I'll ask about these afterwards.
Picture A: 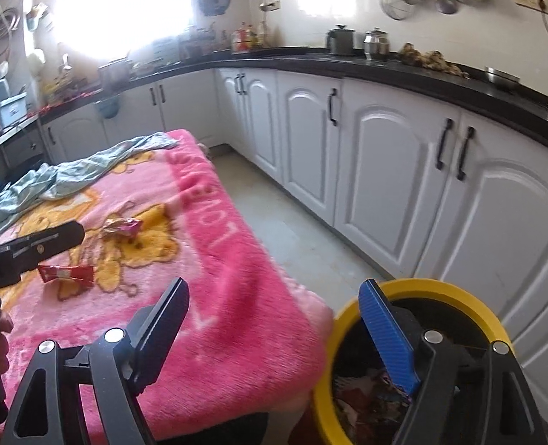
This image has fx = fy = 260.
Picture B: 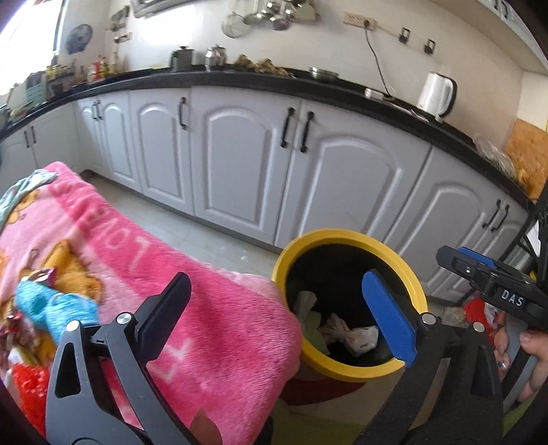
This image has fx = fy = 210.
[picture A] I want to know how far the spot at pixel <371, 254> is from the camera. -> 896 millimetres
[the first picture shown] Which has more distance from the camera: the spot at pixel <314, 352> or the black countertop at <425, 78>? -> the black countertop at <425, 78>
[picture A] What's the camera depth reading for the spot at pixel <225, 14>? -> 1728 millimetres
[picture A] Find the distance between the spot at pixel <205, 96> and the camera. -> 1636 millimetres
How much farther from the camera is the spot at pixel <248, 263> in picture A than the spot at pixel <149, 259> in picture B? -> 80 millimetres
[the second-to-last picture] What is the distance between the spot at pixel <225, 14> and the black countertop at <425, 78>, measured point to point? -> 2128 millimetres
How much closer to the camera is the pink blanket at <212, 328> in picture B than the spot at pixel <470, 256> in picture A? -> 347 millimetres
